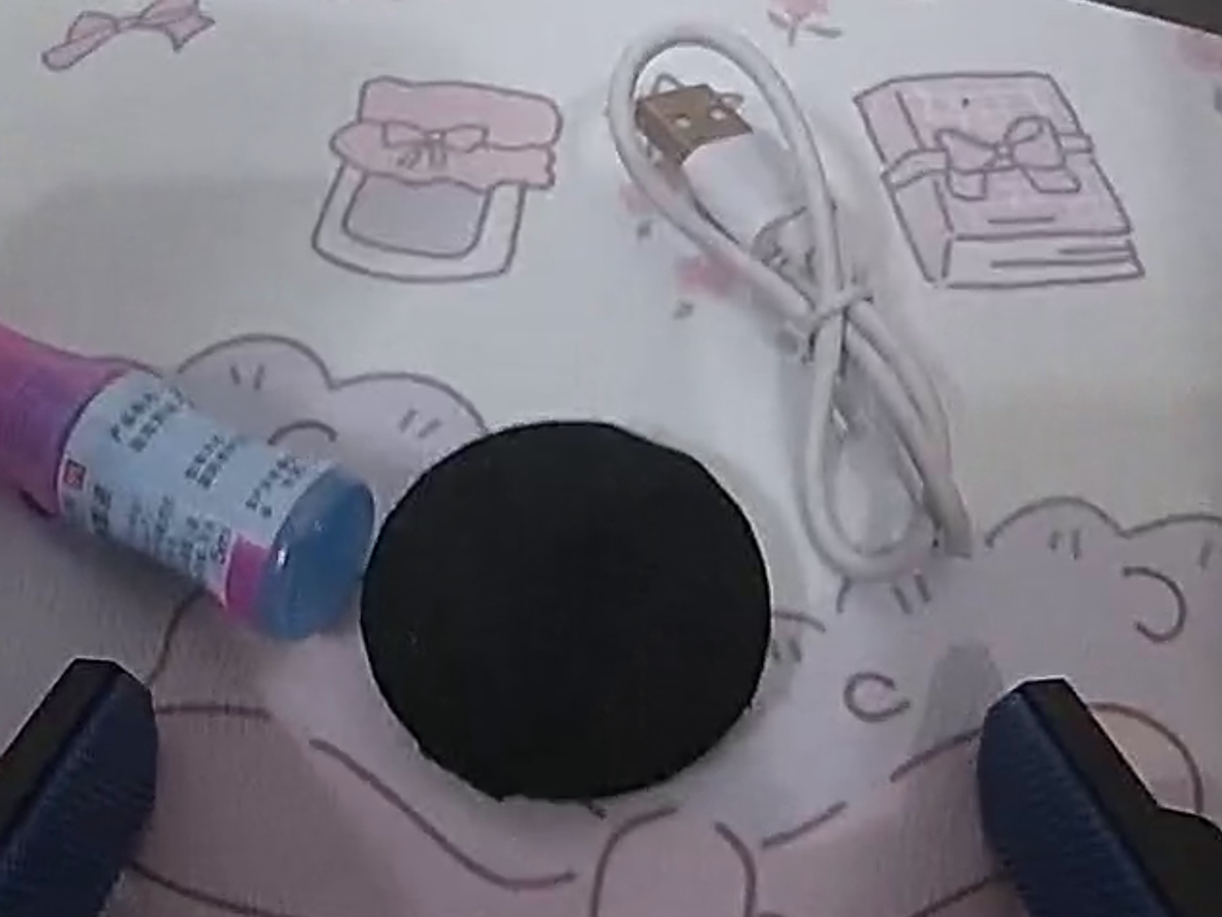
- What's the actual width across the black disc at (570, 587)? Roughly is fine. Tell me briefly.
- Close to 4 centimetres.
- How far is the black disc at (570, 587) from where the picture was taken? Roughly is fine. Answer in a sentence.
- Its depth is about 12 centimetres.
